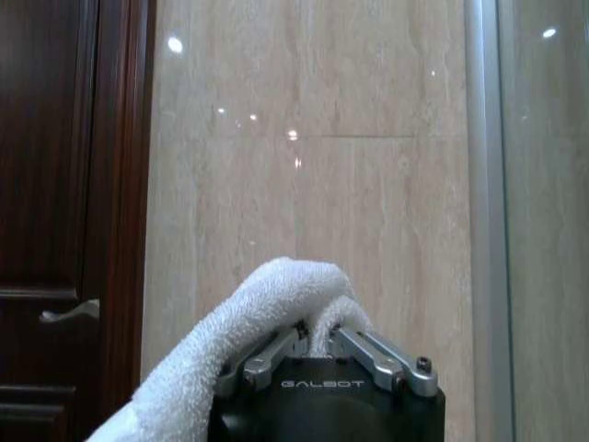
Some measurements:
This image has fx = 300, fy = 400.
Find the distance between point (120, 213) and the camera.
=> 17.7 in
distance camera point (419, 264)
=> 16.4 in
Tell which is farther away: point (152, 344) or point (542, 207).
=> point (152, 344)
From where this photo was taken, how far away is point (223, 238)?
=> 17.6 in
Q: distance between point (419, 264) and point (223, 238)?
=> 11.2 in
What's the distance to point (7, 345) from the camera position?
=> 22.3 in
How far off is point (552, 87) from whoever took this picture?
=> 15.1 in
